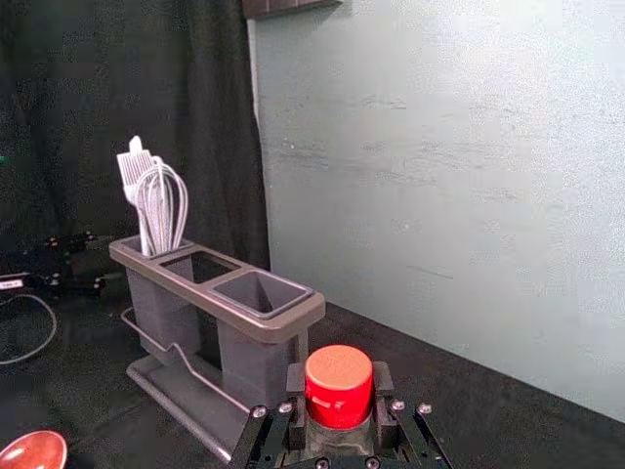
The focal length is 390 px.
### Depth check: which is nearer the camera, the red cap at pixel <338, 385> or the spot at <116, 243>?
red cap at pixel <338, 385>

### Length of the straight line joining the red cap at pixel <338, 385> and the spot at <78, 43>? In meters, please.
0.909

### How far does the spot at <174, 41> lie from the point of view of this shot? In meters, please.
0.869

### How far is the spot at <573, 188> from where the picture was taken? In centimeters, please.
59.9

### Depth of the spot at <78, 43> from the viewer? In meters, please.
0.768

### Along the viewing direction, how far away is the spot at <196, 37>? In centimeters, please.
89.1

